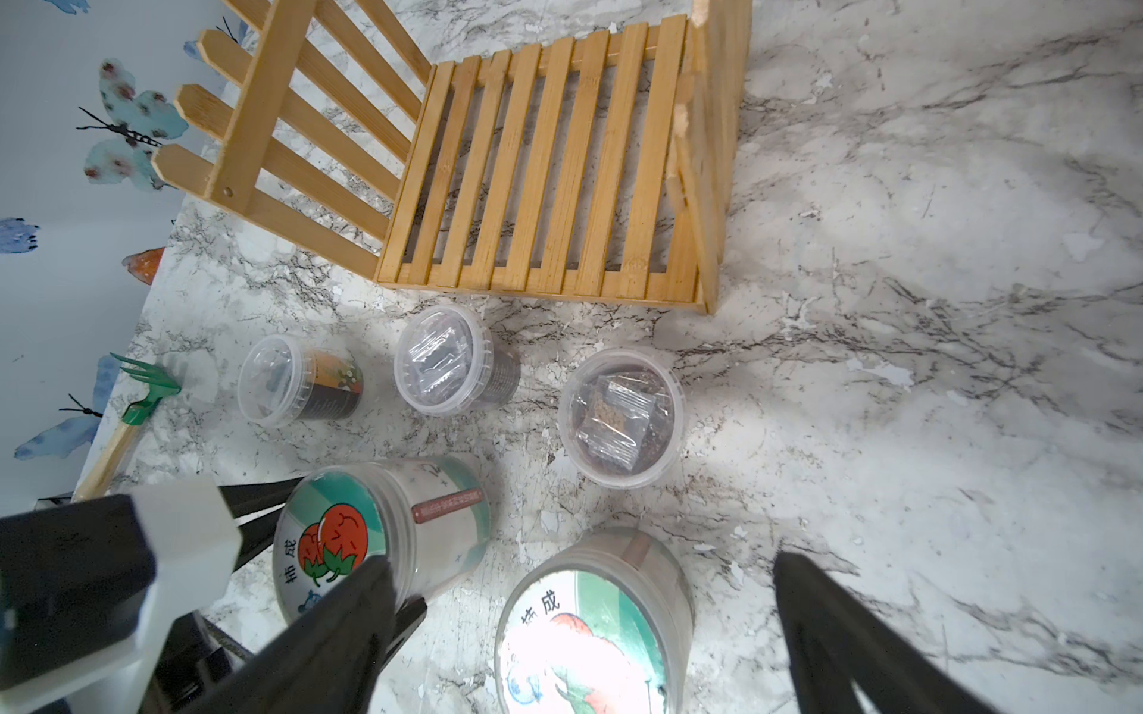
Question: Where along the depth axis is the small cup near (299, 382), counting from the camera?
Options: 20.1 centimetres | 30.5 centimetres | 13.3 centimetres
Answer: 30.5 centimetres

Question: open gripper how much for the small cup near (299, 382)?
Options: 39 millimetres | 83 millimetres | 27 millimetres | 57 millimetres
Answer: 57 millimetres

